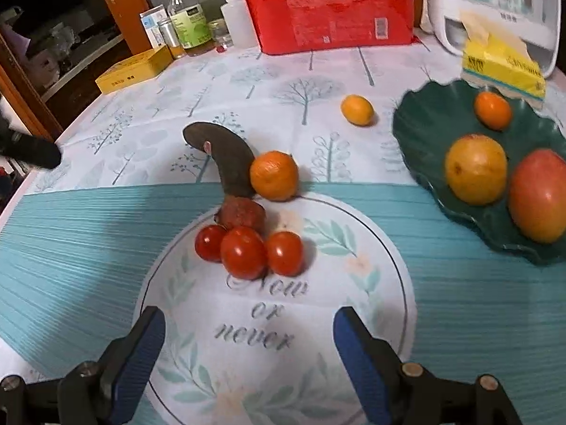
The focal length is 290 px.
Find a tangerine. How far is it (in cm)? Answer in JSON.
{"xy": [274, 175], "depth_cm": 21.6}
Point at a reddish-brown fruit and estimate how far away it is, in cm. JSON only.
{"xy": [243, 215], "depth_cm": 20.5}
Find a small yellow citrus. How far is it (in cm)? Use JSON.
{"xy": [357, 110], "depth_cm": 25.8}
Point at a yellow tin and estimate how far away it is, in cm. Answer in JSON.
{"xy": [134, 70], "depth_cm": 54.7}
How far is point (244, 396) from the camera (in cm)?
15.8
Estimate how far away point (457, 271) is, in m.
0.162
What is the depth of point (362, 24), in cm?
36.1
